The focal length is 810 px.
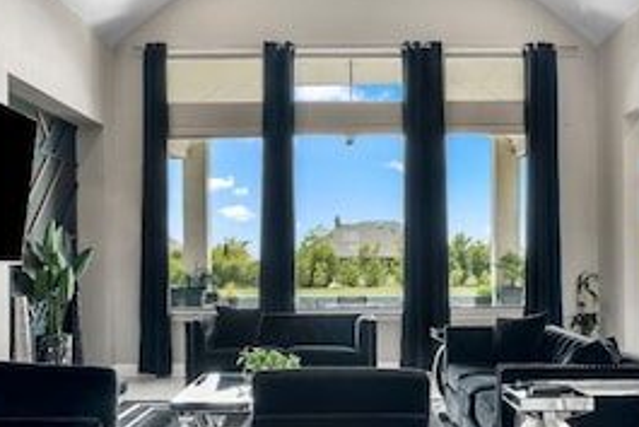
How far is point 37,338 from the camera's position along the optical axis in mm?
7255

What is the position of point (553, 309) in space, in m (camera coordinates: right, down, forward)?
(2.57, 1.07, 8.72)

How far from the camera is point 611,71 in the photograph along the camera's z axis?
28.9 feet

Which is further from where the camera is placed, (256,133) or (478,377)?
(256,133)

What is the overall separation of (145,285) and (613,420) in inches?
238

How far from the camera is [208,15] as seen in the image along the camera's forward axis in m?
9.10

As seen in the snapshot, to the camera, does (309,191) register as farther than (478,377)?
Yes

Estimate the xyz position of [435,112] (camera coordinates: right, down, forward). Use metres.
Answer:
(1.28, -1.10, 8.95)

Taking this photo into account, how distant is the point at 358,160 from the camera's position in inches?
364

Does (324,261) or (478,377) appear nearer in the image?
(478,377)

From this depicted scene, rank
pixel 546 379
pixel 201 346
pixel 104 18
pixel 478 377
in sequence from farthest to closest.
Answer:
pixel 104 18 > pixel 201 346 > pixel 478 377 > pixel 546 379

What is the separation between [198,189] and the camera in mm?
9387

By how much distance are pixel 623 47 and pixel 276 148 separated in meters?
3.82

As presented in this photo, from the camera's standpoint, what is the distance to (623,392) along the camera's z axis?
3.95 meters

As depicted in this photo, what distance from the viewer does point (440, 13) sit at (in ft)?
29.6

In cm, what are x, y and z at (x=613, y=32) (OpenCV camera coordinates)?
(314, -191, 864)

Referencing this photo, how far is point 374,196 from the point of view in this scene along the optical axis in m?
9.24

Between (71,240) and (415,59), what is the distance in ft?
13.8

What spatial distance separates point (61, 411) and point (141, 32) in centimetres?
702

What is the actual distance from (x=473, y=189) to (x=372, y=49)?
6.37ft

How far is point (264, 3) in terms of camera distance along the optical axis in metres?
9.07

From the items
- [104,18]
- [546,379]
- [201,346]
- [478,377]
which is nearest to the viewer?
[546,379]

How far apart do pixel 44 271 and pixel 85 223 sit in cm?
180
